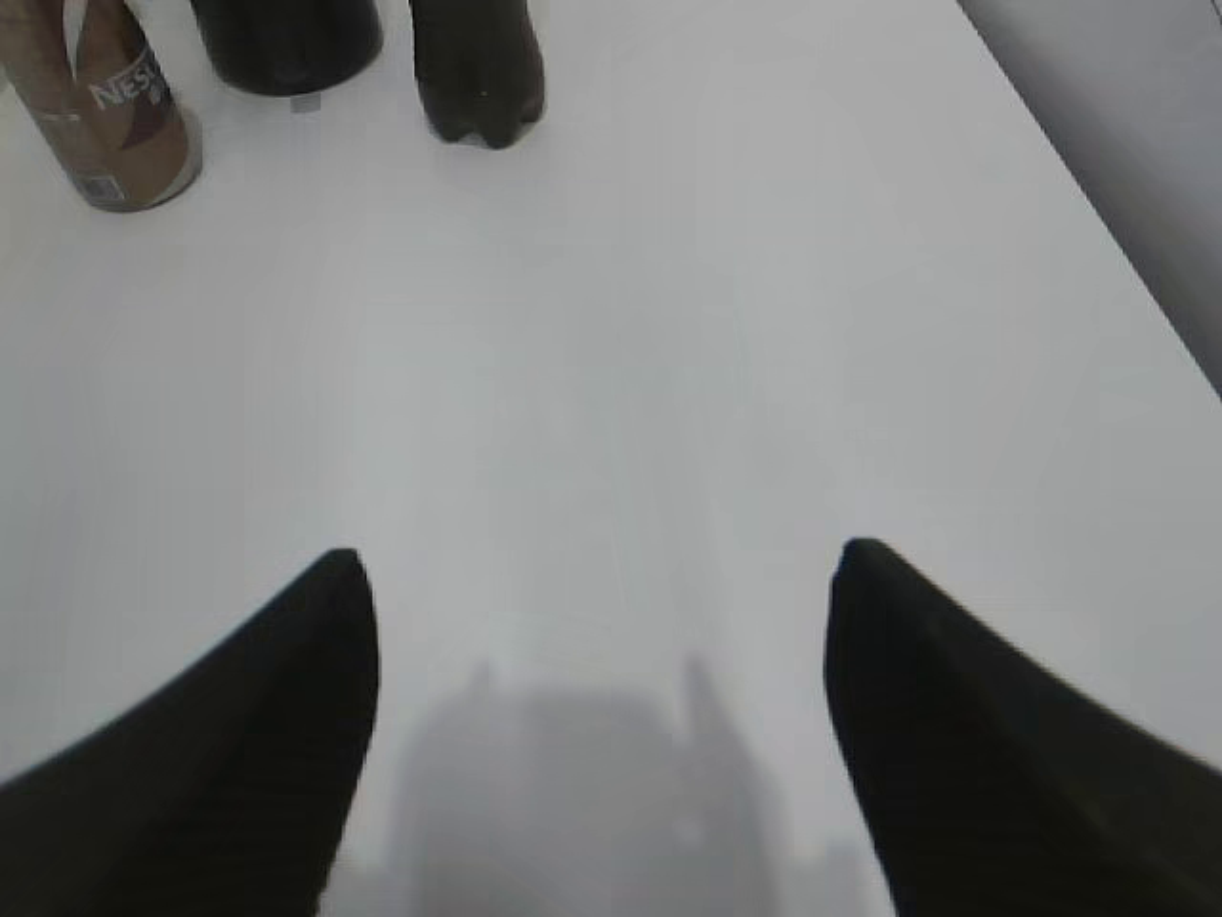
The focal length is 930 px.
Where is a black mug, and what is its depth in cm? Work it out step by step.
Location: (270, 46)
Endpoints: (207, 47), (380, 47)
Size in pixels = 380 - 207 = 173 px
Real size ≈ 8.1 cm
Depth = focal length * real size / size in pixels = 930 * 8.1 / 173 = 43.5 cm
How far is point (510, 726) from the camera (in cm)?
27.9
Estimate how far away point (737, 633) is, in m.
0.291
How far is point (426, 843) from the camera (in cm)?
26.1
